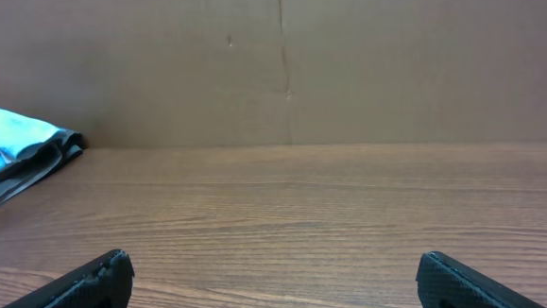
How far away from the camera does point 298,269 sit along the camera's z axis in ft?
1.10

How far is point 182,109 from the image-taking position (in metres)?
0.66

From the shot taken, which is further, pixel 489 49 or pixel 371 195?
pixel 489 49

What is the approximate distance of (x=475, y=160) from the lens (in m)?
0.51

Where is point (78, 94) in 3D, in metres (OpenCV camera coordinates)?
(-0.442, -0.134, 0.692)

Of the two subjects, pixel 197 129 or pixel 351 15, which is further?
pixel 197 129

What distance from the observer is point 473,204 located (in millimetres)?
406

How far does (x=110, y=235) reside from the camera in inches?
16.91

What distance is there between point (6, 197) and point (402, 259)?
67.0 cm

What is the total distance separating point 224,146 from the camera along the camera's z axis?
0.68m

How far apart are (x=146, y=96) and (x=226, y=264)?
0.45 metres

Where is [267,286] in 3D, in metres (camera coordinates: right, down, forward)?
(-0.006, 0.139, 0.321)

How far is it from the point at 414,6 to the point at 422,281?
0.53 metres

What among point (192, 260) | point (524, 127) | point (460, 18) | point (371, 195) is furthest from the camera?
point (524, 127)

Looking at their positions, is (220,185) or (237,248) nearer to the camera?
(237,248)

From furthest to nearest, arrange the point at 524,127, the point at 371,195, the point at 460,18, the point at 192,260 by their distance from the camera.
the point at 524,127 > the point at 460,18 > the point at 371,195 > the point at 192,260

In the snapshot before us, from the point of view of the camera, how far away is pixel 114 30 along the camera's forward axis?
0.61 metres

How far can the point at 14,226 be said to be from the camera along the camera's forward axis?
47.7cm

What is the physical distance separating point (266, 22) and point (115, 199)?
0.41m

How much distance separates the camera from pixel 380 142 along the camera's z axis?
612mm

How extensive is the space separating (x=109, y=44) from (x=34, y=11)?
16.4 cm

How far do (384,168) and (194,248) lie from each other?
0.33 meters

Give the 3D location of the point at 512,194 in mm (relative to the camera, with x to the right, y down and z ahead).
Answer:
(329, 55, 416)
